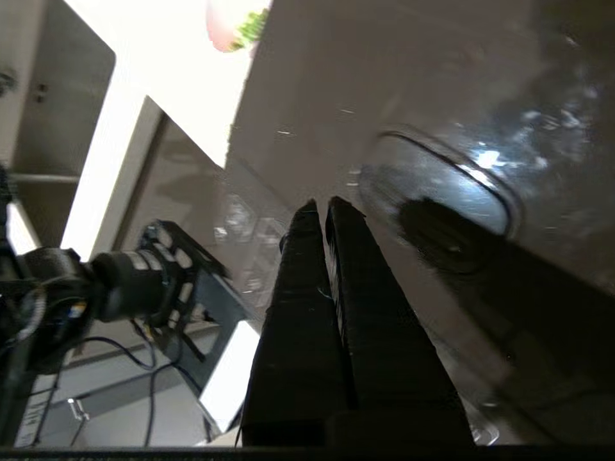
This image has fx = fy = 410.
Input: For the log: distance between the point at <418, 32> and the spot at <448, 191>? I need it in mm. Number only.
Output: 54
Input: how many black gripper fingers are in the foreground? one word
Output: Two
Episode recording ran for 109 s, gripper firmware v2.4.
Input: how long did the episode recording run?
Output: The episode recording ran for 109 s.
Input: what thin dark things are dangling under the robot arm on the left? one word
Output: Cables
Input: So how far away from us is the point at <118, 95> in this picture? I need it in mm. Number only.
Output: 653
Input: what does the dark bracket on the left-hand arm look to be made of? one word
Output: Metal
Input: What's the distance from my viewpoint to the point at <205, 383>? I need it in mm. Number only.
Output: 495
